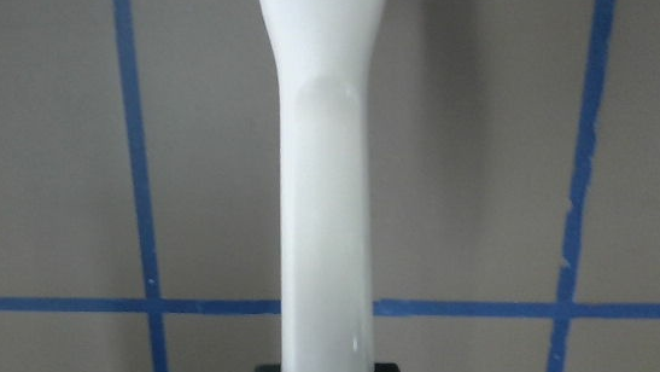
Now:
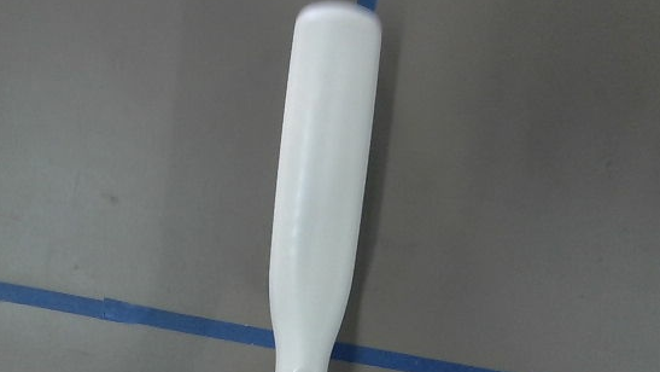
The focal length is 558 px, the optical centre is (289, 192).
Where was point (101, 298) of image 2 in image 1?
[383, 301]
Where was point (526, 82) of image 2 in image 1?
out of view
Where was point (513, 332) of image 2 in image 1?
out of view
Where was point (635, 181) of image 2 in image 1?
out of view
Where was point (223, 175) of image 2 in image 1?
[480, 173]
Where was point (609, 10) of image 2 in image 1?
out of view
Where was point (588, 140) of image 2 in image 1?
out of view
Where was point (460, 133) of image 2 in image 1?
out of view
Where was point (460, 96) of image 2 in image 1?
out of view
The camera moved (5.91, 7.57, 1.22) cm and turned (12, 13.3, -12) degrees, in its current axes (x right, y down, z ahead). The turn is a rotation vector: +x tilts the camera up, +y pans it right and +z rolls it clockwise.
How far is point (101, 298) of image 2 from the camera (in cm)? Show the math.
Same point in image 1: (383, 301)
Lens distortion: small
Without the rotation = (383, 301) rotated by (-12, -13.3, 12) degrees = (216, 433)
Shift in y = 433 − 298 = 135 px
Pixels from centre = 433 − 192 = 241 px
Depth = (focal length × move down − pixels from centre × move ahead) ÷ shift = (558 × 7.57 − 241 × 1.22) ÷ 135 = (4224.06 − 294.02) ÷ 135 = 3930.04 ÷ 135 = 29.1 cm
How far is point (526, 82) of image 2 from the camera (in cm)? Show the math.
Same point in image 1: out of view, so can't triangulate
Depth ≈ 30.0 cm
